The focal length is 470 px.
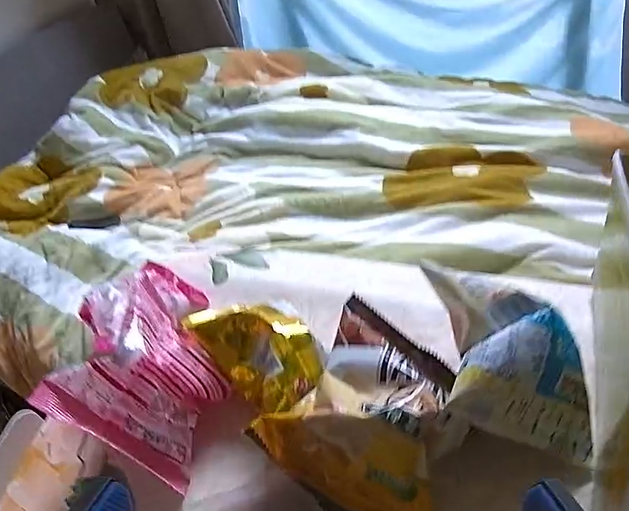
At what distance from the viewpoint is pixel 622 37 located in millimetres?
1089

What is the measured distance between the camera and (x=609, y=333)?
0.257 meters

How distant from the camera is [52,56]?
118.4 cm

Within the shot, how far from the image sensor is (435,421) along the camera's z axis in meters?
0.230

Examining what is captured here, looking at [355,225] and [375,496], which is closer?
[375,496]

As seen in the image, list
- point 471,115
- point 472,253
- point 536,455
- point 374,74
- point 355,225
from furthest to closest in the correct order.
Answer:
point 374,74 > point 471,115 > point 355,225 > point 472,253 > point 536,455

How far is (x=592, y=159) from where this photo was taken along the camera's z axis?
800 mm

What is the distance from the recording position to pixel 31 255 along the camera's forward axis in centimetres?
79.9

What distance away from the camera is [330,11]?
1.436 metres

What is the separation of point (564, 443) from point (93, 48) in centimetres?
161.0

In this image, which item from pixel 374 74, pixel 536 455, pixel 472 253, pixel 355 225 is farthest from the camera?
pixel 374 74

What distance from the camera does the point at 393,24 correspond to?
55.12 inches

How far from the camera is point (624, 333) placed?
221 millimetres

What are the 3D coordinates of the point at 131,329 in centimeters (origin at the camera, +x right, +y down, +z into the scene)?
(-12.5, 4.6, 29.9)

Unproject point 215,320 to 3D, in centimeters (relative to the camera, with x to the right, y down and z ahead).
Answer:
(-6.7, 4.3, 30.9)

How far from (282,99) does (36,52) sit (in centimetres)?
78.6

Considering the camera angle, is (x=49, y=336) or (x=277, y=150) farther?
(x=277, y=150)

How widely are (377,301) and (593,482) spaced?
0.216m

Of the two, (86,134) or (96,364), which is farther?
(86,134)

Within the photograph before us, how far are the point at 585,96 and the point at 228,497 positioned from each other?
4.139ft

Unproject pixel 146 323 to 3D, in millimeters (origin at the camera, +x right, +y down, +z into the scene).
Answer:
(-117, 44, 309)

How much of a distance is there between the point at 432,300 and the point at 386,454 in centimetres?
17.6

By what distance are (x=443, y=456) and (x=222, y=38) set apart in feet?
4.839
